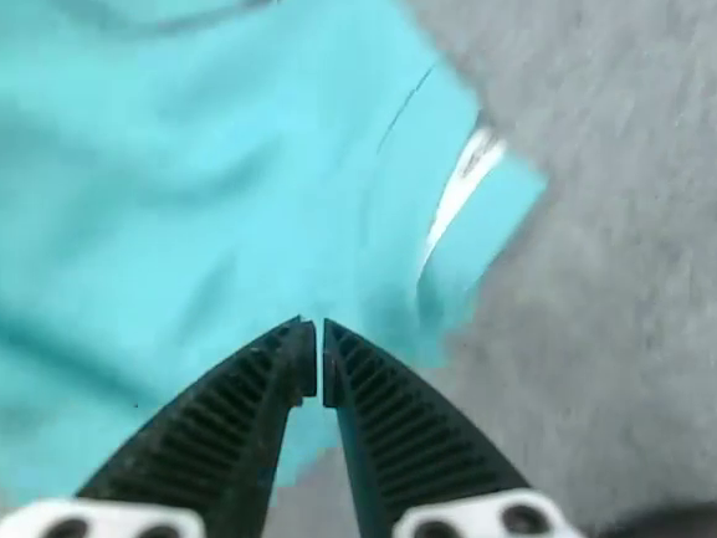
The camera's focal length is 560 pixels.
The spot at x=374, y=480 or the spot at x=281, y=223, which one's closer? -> the spot at x=374, y=480
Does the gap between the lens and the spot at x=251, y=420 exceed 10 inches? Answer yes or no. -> no
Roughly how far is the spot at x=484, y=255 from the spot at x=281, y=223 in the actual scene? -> 2.8 inches
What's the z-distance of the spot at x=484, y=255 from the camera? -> 7.9 inches
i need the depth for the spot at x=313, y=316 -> 7.7 inches
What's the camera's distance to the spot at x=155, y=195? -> 7.1 inches
